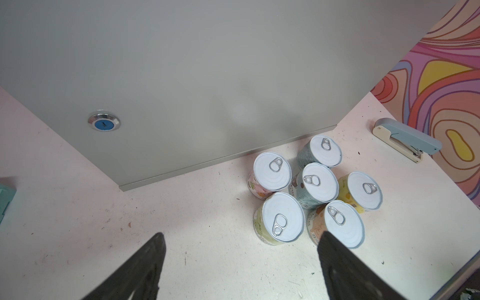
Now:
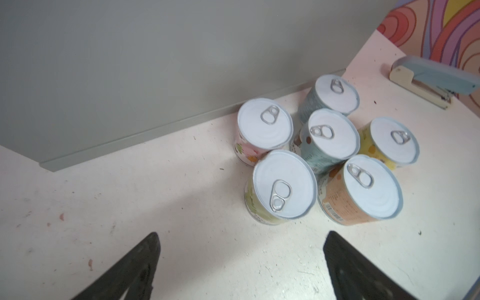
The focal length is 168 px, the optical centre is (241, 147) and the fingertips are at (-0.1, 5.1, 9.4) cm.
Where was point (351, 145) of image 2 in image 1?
[332, 192]
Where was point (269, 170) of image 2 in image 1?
[273, 206]
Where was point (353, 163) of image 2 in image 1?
[332, 206]
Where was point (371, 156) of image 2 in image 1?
[345, 202]
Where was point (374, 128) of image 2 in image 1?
[350, 180]
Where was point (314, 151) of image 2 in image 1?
[305, 194]
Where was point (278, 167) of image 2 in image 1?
[279, 204]
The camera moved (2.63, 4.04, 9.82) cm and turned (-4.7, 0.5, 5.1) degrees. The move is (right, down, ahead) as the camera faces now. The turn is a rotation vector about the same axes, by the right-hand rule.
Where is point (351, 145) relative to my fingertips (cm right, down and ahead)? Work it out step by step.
Same point in image 1: (332, 192)
Lens distortion: small, but non-square pixels can throw off triangulation
Estimated depth ≈ 22.7 cm
Right of the camera = (x − centre x) × depth ÷ focal length = (351 − 241) × 22.7 ÷ 168 = 14.9 cm
Down from the camera = (y − centre y) × depth ÷ focal length = (145 − 147) × 22.7 ÷ 168 = -0.3 cm
From the fingertips = (right, down, depth) − fingertips = (14.9, -0.3, 22.7) − (-0.1, 5.1, 9.4) = (15.0, -5.4, 13.3) cm
Is that point where the fingertips would close? no
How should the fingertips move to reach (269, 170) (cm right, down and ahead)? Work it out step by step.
Same point in image 1: (273, 206)
Lens distortion: small, but non-square pixels can throw off triangulation
Estimated depth ≈ 19.3 cm
Right of the camera ≈ 3.2 cm
Down from the camera ≈ 2.4 cm
From the fingertips = (right, down, depth) − fingertips = (3.2, 2.4, 19.3) − (-0.1, 5.1, 9.4) = (3.3, -2.7, 9.9) cm
Is that point where the fingertips would close? no
